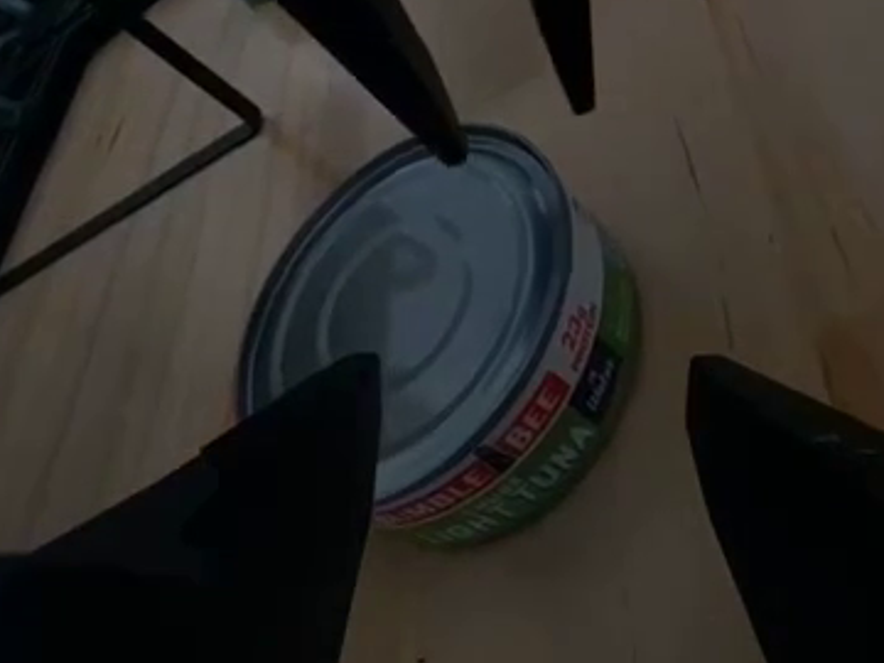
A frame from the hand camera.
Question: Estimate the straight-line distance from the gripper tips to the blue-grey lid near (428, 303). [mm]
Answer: around 53 mm

